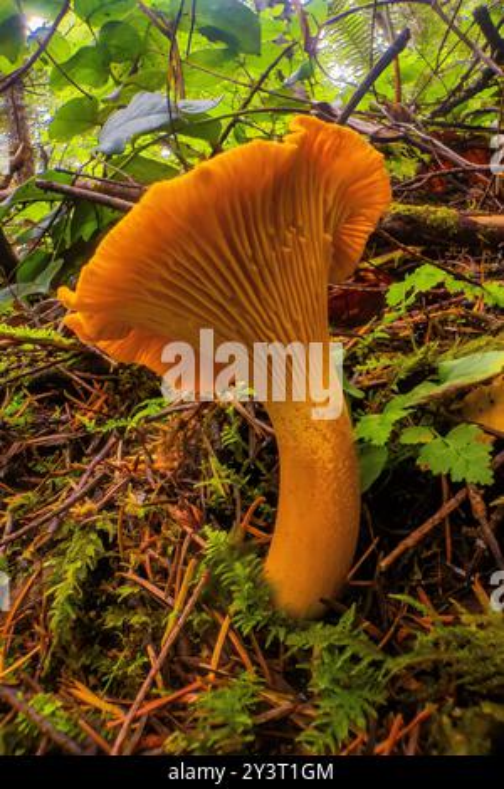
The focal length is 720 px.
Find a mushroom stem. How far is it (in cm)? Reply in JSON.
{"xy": [313, 509], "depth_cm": 14.6}
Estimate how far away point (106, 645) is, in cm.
15.8
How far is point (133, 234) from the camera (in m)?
0.125
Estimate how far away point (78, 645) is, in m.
0.156
